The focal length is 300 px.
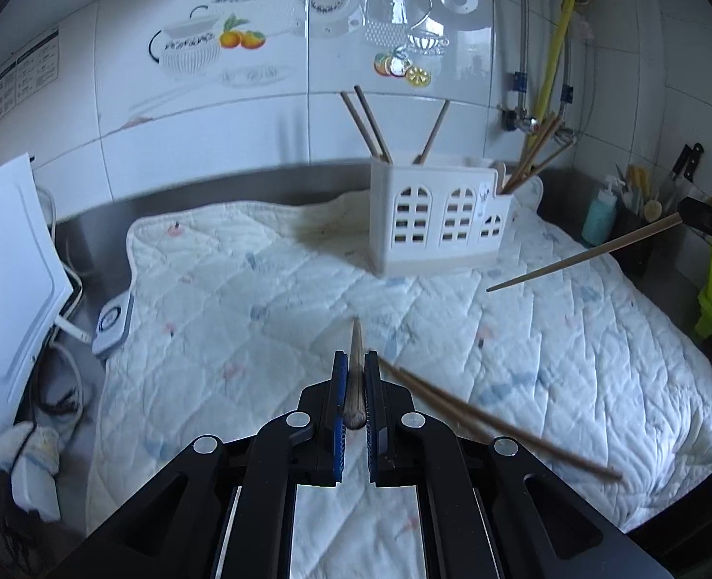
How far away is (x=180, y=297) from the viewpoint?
332 mm

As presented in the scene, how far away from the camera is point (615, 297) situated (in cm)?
33.5

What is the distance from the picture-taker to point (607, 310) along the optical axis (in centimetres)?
31.3

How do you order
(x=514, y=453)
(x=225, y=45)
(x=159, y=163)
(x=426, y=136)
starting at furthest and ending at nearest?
(x=426, y=136) → (x=159, y=163) → (x=225, y=45) → (x=514, y=453)

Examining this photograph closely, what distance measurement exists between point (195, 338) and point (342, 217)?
276 millimetres

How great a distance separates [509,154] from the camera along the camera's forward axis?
51.4 centimetres

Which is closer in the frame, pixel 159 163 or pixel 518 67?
pixel 159 163

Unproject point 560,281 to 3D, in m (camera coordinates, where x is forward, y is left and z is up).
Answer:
(0.372, -0.303, 0.010)

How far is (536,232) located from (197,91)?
62.2cm

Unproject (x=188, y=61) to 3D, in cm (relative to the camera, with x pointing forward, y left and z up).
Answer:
(27.4, 23.0, 31.0)

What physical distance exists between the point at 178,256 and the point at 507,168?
61.0 cm

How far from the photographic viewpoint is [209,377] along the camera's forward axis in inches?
9.53

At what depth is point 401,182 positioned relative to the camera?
30.6cm

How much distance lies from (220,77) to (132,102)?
139 mm

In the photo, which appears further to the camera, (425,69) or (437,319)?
(425,69)

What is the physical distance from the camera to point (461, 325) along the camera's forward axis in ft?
1.00

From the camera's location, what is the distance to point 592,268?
400mm
